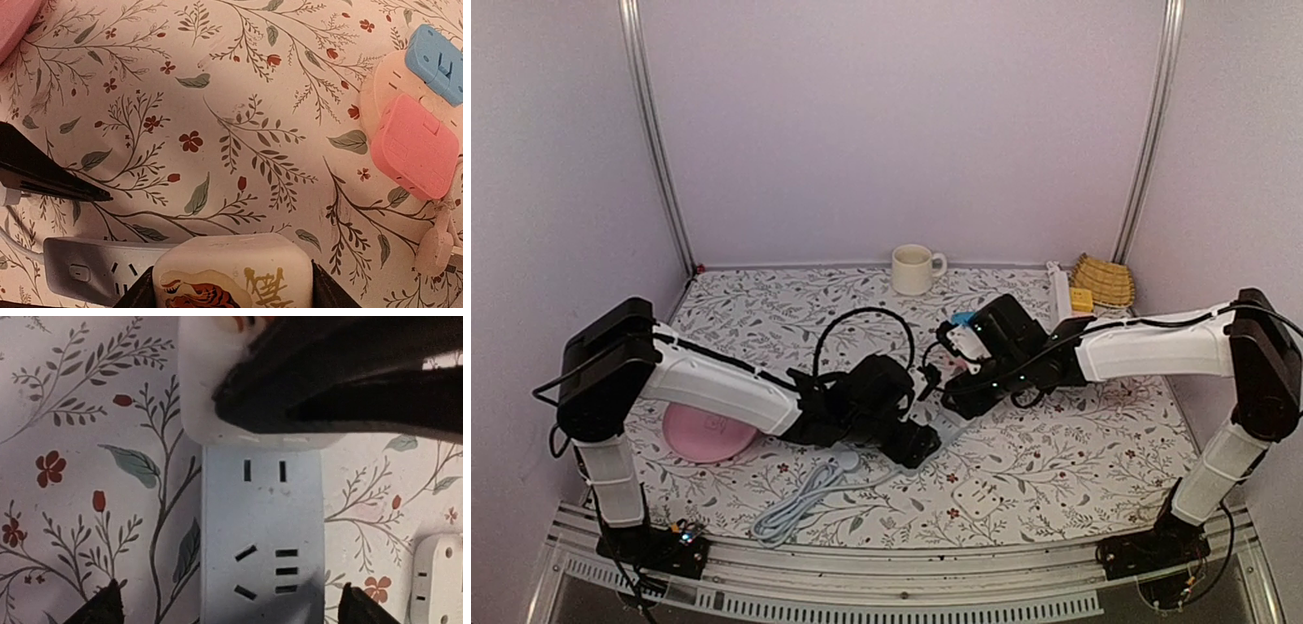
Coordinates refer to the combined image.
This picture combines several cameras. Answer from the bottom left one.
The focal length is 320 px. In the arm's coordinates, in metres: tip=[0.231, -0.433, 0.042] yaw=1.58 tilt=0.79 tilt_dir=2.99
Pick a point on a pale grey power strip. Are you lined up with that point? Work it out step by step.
Pale grey power strip: at (261, 552)
Going straight down, the gripper lands at: (230, 605)
Gap right in the picture ≈ 0.010 m
Gap up in the picture ≈ 0.018 m
Picture right, in the arm's axes = (cos(yaw), sin(yaw)) = (cos(1.58), sin(1.58)) = (-0.009, 1.000)
Picture up, in the arm's axes = (-sin(yaw), cos(yaw)) = (-1.000, -0.009)
Move = gap right * picture right + gap up * picture up = 0.010 * (-0.009, 1.000) + 0.018 * (-1.000, -0.009) = (-0.018, 0.010) m
New position = tip + move = (0.231, -0.433) + (-0.018, 0.010) = (0.213, -0.423) m
Length of the move = sqrt((-0.018)^2 + 0.010^2) = 0.021 m
Lined up (within 0.02 m)? 0.021 >= 0.02, so no
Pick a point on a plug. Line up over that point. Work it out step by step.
Plug: at (243, 328)
Going straight down, the gripper lands at: (230, 605)
Gap right in the picture ≈ -0.007 m (as if seen from straight overhead; perspective puts the point's pixel right of the landing spot)
Gap up in the picture ≈ 0.059 m
Picture right, in the arm's axes = (cos(yaw), sin(yaw)) = (cos(1.58), sin(1.58)) = (-0.009, 1.000)
Picture up, in the arm's axes = (-sin(yaw), cos(yaw)) = (-1.000, -0.009)
Move = gap right * picture right + gap up * picture up = -0.007 * (-0.009, 1.000) + 0.059 * (-1.000, -0.009) = (-0.059, -0.008) m
New position = tip + move = (0.231, -0.433) + (-0.059, -0.008) = (0.172, -0.441) m
Length of the move = sqrt((-0.059)^2 + (-0.008)^2) = 0.060 m
Lined up before the move (within 0.02 m)? 0.060 >= 0.02, so no
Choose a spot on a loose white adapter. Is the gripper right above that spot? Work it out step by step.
Loose white adapter: at (453, 585)
Going straight down, the gripper lands at: (230, 605)
Gap right in the picture ≈ 0.120 m
Gap up in the picture ≈ -0.008 m (as if seen from straight overhead; perspective puts the point's pixel above the landing spot)
Picture right, in the arm's axes = (cos(yaw), sin(yaw)) = (cos(1.58), sin(1.58)) = (-0.009, 1.000)
Picture up, in the arm's axes = (-sin(yaw), cos(yaw)) = (-1.000, -0.009)
Move = gap right * picture right + gap up * picture up = 0.120 * (-0.009, 1.000) + (-0.008) * (-1.000, -0.009) = (0.007, 0.120) m
New position = tip + move = (0.231, -0.433) + (0.007, 0.120) = (0.238, -0.313) m
Length of the move = sqrt(0.007^2 + 0.120^2) = 0.120 m
Lined up (within 0.02 m)? 0.120 >= 0.02, so no
